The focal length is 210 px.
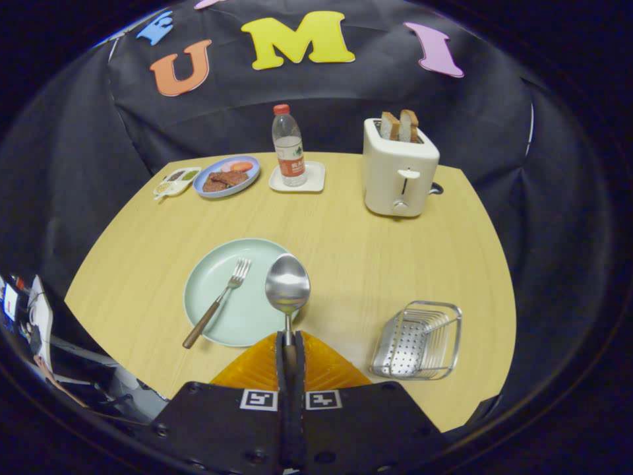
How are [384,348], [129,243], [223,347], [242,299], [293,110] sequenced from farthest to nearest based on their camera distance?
1. [293,110]
2. [129,243]
3. [242,299]
4. [223,347]
5. [384,348]

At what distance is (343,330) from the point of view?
0.284m

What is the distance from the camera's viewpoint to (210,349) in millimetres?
261

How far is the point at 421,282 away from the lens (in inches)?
12.78

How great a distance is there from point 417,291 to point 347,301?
119mm

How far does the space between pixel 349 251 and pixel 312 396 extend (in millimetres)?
329

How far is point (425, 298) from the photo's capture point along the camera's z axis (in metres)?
0.304

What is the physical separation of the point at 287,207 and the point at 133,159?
0.992 meters

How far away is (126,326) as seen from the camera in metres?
0.265

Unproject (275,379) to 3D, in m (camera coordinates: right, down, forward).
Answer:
(-0.017, 0.077, 0.077)

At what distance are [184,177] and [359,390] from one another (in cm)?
76.6

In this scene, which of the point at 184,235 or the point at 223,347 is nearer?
the point at 223,347

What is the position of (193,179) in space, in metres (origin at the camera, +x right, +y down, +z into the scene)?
(-0.391, -0.222, 0.580)

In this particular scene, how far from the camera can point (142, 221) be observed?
0.486 meters

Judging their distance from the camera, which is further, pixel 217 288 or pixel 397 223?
pixel 397 223

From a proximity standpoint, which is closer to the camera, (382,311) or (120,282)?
(382,311)

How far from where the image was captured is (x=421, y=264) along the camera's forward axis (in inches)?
13.70

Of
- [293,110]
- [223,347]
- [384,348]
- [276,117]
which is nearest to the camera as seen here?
[384,348]

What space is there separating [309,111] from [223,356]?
786 millimetres

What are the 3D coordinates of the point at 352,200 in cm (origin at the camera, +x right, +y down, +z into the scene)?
(8.3, -9.7, 47.5)

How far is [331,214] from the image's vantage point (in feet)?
1.467

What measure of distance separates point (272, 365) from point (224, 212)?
0.463 metres

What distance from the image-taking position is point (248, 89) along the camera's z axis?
0.537m
